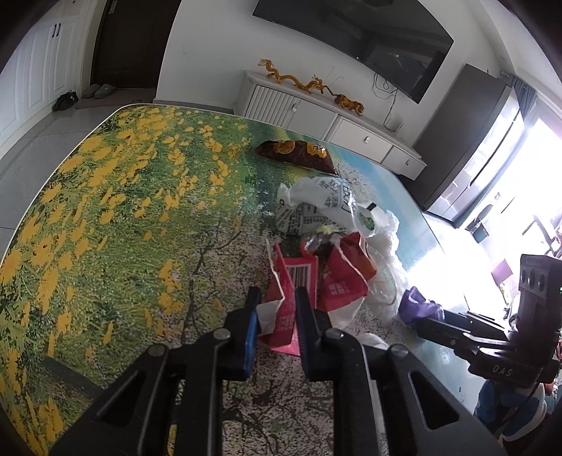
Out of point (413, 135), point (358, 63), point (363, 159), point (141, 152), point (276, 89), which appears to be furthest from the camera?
point (413, 135)

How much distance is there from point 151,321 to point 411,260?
29.0 cm

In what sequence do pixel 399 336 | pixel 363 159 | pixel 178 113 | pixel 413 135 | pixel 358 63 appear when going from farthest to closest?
1. pixel 413 135
2. pixel 358 63
3. pixel 363 159
4. pixel 178 113
5. pixel 399 336

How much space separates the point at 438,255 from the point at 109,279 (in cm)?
43.2

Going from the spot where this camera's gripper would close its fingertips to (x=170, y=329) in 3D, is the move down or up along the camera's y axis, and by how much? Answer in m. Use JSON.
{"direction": "down", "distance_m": 0.020}

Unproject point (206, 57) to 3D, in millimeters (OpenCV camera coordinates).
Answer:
(-471, -1175, 993)

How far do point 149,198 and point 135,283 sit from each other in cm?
8.0

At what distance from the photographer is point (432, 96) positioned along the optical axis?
1401mm

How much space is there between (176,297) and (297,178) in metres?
0.199

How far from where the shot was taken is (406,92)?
1330 mm

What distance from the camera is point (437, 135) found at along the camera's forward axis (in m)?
1.594

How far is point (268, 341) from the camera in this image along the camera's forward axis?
0.369 feet

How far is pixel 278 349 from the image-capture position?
0.113 meters

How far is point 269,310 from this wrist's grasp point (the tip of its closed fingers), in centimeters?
2.3

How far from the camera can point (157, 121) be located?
24.3cm

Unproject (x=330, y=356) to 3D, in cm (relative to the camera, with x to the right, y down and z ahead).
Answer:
(2.0, 4.5, 7.1)

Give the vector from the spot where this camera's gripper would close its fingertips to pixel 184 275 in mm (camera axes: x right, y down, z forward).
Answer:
(-62, -8, 2)

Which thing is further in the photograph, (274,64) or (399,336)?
(274,64)

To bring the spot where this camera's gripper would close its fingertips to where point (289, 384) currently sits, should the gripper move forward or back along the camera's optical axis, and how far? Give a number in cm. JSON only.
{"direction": "back", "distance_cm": 2.0}

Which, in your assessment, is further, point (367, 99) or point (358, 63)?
point (367, 99)

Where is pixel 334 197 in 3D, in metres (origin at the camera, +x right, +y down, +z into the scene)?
(0.043, -0.030, 0.159)

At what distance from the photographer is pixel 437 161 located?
5.367 ft

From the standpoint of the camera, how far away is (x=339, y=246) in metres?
0.155

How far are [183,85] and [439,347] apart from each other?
173.1 cm

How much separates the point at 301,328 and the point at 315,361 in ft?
0.066

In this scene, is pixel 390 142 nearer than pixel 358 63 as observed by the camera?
No

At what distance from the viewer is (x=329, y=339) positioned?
7.6 cm
